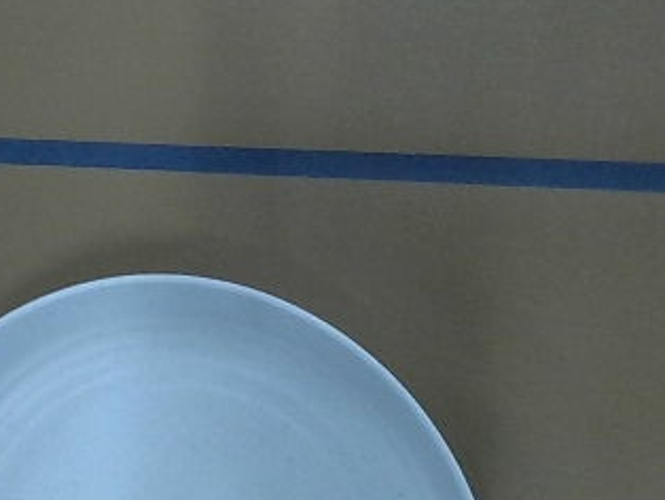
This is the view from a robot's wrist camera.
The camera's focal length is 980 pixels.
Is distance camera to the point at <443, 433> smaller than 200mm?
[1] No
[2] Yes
[1] No
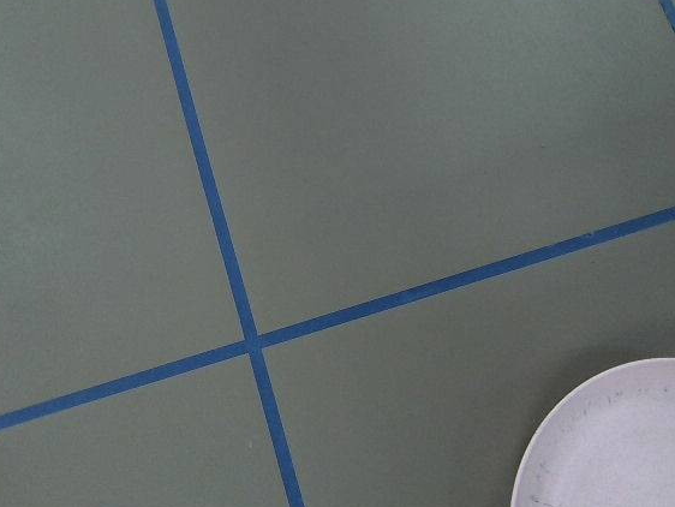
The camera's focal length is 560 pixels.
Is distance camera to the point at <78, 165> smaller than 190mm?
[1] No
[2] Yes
[1] No
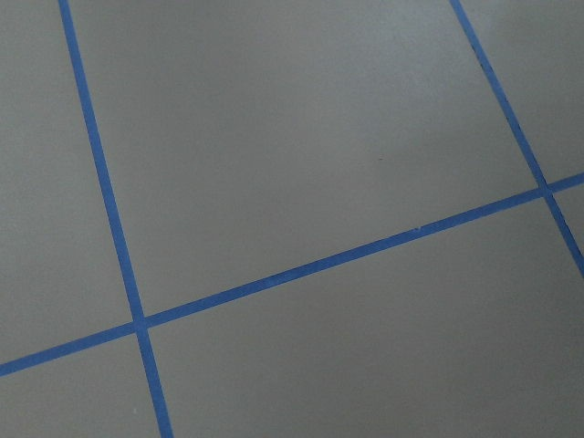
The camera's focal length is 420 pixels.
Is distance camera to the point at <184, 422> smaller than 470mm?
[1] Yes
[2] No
[1] Yes
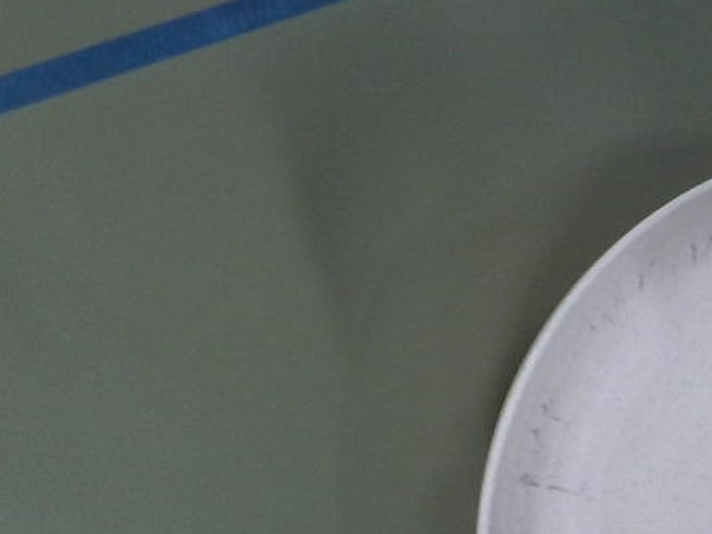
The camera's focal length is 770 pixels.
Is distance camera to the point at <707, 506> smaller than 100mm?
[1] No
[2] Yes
[1] No
